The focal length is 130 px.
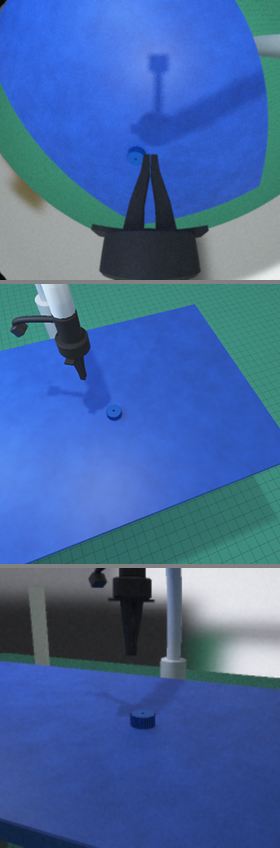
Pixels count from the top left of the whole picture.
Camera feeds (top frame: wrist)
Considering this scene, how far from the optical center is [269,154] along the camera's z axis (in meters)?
1.239

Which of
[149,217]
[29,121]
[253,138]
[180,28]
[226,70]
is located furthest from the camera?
[149,217]

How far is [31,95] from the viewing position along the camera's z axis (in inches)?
10.14

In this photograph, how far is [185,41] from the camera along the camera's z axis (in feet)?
0.555

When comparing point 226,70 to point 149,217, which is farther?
point 149,217

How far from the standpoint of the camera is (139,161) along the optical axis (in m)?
0.306

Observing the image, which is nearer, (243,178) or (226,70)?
(226,70)

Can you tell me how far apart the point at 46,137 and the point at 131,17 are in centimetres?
39.5

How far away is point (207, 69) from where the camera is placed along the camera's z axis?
19.1cm

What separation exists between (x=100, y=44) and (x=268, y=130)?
196.8 cm

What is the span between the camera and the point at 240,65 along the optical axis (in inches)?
6.64

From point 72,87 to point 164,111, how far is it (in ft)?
0.699

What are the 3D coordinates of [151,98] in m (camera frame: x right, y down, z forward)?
(0.023, -0.083, 0.240)

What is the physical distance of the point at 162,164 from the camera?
0.334 metres

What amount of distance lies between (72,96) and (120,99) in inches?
4.64

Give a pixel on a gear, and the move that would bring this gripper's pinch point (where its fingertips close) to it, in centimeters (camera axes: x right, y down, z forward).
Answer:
(135,155), offset (-2.5, 1.1, 12.2)

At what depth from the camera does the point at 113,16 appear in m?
0.154

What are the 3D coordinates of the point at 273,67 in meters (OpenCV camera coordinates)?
(1.407, -0.807, 0.624)
